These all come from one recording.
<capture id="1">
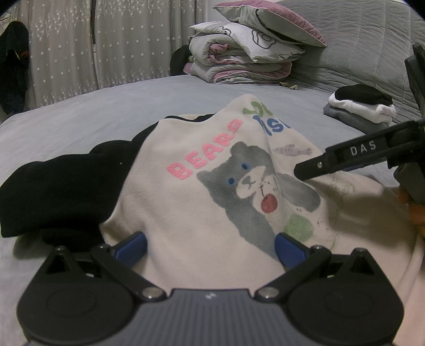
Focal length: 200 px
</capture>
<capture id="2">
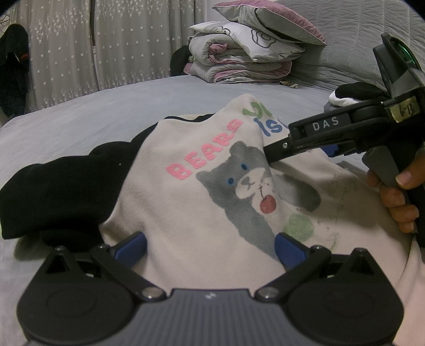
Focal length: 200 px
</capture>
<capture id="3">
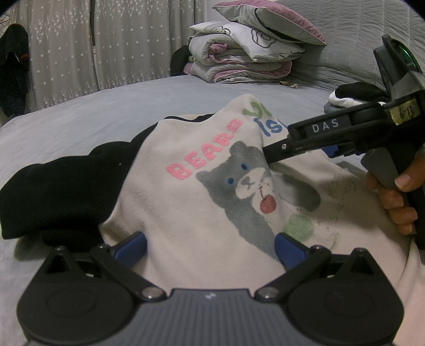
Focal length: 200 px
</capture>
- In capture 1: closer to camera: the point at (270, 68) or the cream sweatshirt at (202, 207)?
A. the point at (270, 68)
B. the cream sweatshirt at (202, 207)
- B.
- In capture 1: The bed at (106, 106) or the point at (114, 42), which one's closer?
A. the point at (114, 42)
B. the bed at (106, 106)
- B.
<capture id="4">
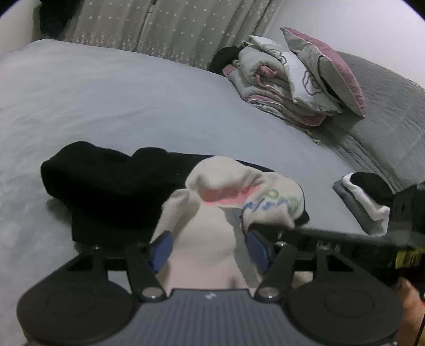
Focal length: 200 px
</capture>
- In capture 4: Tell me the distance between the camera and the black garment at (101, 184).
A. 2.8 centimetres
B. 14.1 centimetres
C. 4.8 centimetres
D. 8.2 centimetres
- B.
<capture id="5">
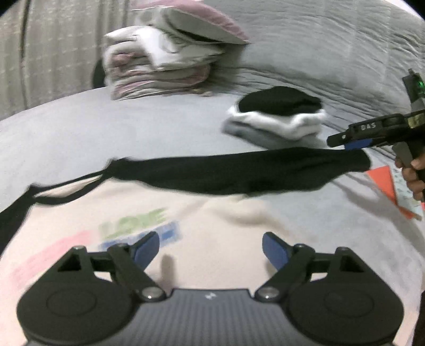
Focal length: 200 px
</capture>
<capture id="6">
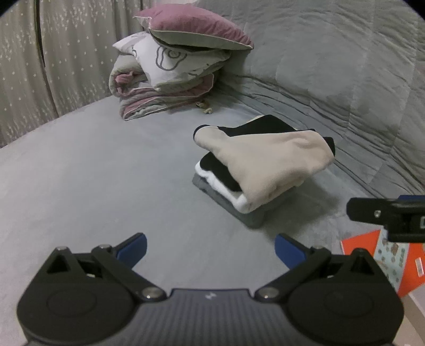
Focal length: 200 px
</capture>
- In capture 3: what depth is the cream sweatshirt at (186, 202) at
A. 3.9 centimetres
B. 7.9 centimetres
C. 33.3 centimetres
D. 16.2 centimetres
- D.
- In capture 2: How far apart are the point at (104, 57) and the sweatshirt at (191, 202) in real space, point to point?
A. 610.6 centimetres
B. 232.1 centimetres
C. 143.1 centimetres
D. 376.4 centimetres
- B.
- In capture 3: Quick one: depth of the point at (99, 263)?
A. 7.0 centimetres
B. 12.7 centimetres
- A.
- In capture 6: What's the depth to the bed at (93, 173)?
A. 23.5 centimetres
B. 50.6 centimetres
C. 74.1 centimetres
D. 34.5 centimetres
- B.
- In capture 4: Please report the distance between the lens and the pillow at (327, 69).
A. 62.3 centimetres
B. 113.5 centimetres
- A.
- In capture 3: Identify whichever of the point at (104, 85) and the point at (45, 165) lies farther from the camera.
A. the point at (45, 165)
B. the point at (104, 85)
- B.
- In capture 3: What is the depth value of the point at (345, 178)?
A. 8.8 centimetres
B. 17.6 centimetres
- B.
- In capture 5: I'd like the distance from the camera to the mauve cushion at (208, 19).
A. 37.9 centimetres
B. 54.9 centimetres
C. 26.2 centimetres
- B.
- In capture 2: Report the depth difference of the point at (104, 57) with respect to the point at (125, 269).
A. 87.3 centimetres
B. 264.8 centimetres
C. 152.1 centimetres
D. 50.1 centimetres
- C.
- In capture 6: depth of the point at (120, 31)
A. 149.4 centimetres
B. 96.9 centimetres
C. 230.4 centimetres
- A.
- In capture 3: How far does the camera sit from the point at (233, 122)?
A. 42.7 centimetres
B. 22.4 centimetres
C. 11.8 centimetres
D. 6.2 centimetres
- B.
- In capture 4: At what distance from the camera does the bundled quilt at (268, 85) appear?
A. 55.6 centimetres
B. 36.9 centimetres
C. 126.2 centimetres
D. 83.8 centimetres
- D.
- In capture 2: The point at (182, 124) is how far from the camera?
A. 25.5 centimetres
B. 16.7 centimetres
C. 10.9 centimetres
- A.
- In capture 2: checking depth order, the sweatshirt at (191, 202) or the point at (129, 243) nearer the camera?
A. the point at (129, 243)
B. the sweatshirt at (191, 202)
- A.
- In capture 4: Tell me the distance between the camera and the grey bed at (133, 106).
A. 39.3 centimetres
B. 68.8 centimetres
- A.
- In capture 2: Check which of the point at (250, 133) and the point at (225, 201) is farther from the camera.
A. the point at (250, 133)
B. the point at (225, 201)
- A.
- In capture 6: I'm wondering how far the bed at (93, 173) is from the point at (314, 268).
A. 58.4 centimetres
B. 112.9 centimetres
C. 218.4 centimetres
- A.
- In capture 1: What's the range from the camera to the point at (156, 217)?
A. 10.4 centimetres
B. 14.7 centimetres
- B.
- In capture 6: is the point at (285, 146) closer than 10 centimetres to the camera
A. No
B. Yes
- A.
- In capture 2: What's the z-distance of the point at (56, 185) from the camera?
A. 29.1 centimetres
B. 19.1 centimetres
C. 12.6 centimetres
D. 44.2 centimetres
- C.
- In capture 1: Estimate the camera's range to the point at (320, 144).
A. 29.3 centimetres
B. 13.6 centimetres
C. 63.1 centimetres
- A.
